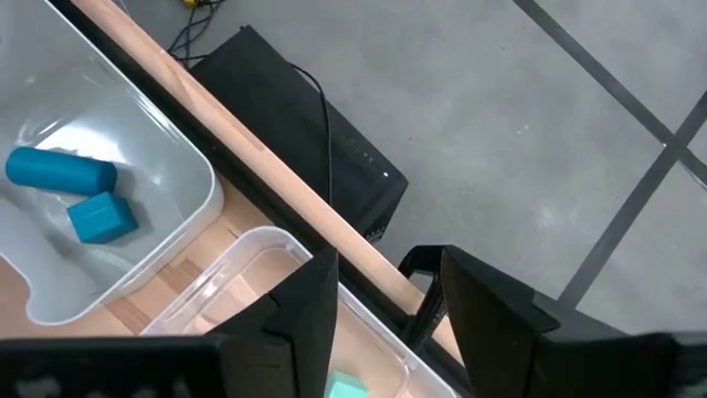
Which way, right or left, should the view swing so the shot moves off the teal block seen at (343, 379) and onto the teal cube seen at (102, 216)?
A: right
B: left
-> B
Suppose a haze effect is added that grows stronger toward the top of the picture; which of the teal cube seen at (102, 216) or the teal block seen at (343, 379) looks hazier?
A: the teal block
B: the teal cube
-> B
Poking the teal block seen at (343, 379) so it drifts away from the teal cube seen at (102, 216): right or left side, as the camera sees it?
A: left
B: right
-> A
